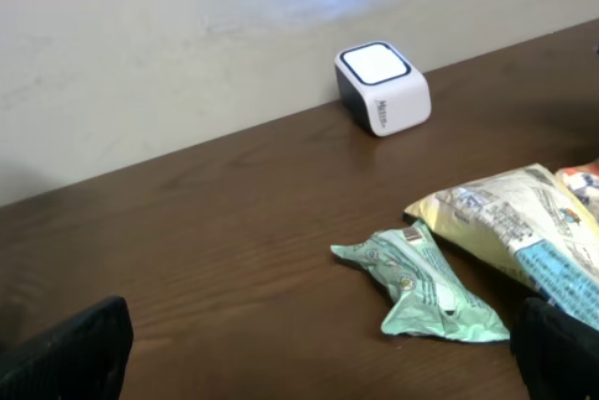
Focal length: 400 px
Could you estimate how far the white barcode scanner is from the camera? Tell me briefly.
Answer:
Around 48.2 cm.
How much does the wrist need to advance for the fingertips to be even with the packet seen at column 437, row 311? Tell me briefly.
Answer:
12.1 cm in the pointing direction.
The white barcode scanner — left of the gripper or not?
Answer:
no
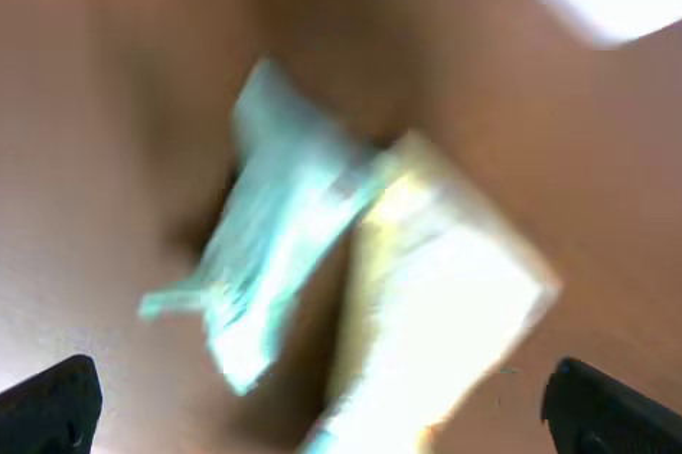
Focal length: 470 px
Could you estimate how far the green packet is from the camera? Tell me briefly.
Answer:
Around 24.0 cm.
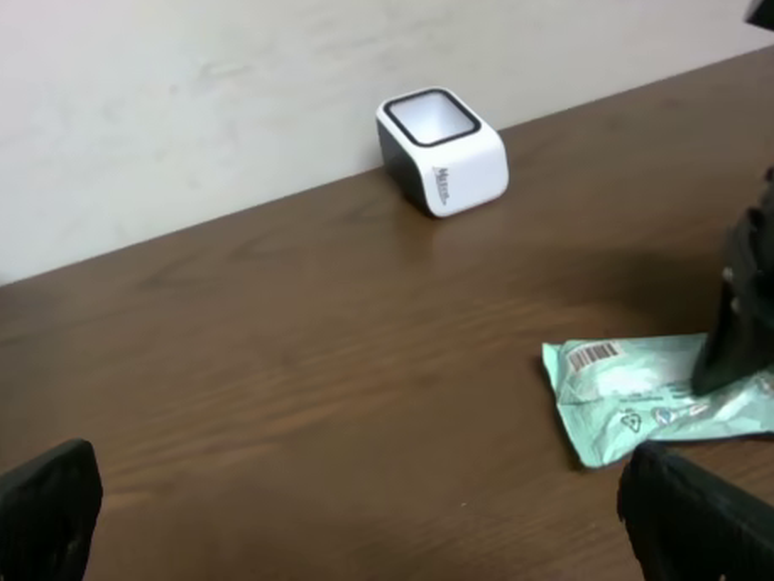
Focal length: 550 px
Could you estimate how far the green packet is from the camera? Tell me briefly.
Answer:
Around 29.3 cm.
